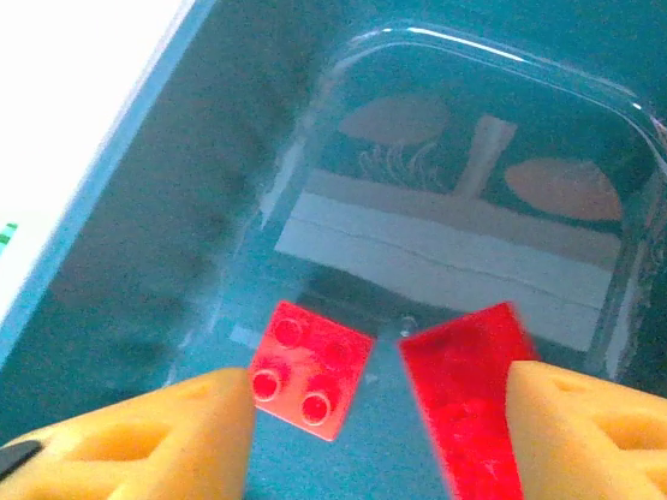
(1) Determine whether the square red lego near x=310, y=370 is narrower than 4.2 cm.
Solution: yes
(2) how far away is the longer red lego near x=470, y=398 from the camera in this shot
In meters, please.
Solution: 0.127 m
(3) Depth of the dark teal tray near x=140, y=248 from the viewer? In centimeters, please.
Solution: 13.0 cm
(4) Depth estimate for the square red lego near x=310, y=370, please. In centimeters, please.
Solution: 14.0 cm
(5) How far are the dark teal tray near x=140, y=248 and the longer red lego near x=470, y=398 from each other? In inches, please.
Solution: 3.9 in
